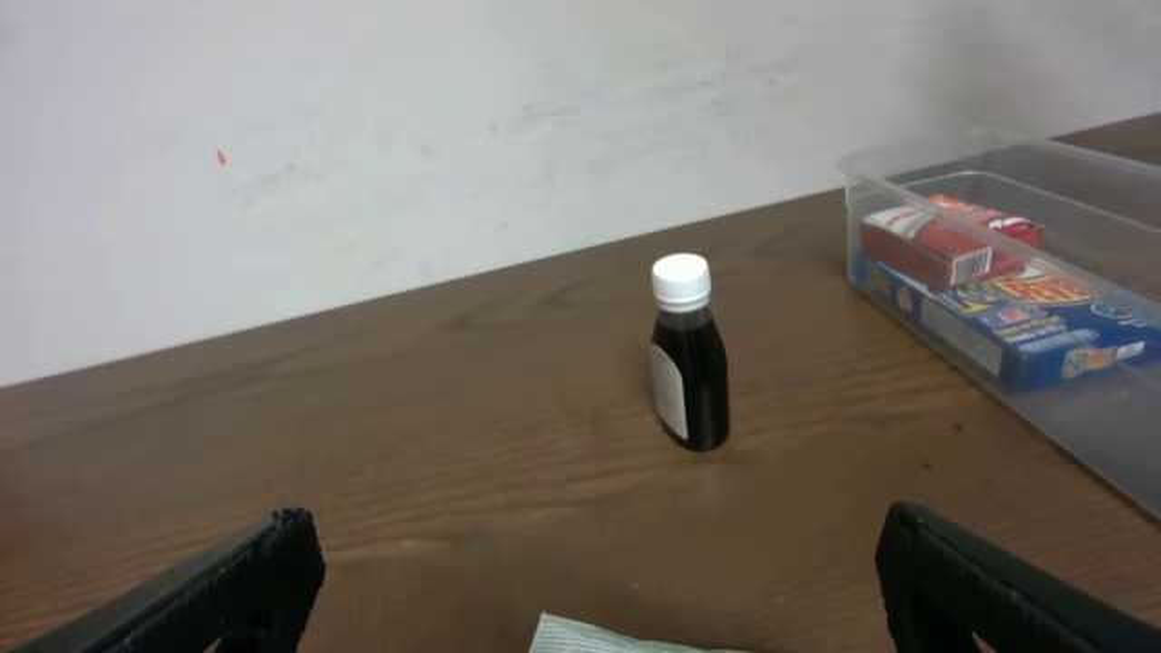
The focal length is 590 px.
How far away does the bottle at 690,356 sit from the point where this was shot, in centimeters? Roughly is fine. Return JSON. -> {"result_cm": 31}
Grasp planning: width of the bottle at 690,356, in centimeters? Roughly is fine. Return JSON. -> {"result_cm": 4}
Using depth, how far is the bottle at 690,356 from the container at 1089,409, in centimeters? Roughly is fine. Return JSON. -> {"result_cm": 19}
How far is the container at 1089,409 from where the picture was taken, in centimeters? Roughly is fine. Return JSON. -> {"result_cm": 28}
